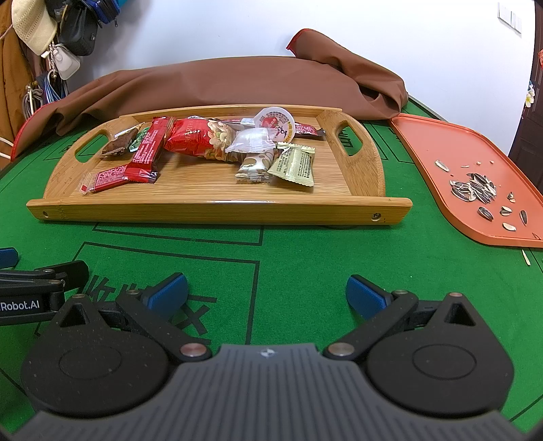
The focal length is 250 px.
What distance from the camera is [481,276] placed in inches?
6.06

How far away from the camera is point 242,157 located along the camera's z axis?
24.5 cm

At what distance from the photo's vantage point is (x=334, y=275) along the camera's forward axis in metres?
0.165

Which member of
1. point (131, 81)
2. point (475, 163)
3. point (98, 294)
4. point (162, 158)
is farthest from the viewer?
point (131, 81)

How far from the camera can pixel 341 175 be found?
244 mm

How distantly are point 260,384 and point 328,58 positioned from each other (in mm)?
630

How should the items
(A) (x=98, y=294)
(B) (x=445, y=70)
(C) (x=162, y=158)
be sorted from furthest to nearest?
(B) (x=445, y=70), (C) (x=162, y=158), (A) (x=98, y=294)

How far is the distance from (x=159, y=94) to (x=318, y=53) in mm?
388

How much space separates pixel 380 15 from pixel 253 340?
39.95 inches

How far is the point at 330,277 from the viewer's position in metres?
0.164

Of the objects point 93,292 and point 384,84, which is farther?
point 384,84

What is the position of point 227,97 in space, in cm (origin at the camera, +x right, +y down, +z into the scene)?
(-6.8, -19.9, 38.8)

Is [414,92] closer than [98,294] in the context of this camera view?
No

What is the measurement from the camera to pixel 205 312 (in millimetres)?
143

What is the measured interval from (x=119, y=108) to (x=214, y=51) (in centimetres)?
55.6

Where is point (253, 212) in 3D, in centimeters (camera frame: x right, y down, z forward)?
(-1.1, -0.3, 18.7)

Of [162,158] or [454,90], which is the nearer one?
[162,158]

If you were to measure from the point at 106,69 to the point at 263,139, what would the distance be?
108.6 cm

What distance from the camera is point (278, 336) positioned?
0.435ft

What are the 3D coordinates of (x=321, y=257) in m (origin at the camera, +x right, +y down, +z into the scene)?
(0.038, 0.030, 0.177)

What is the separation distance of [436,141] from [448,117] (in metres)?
0.737

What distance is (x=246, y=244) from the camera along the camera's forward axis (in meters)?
0.186

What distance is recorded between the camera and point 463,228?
0.191 m
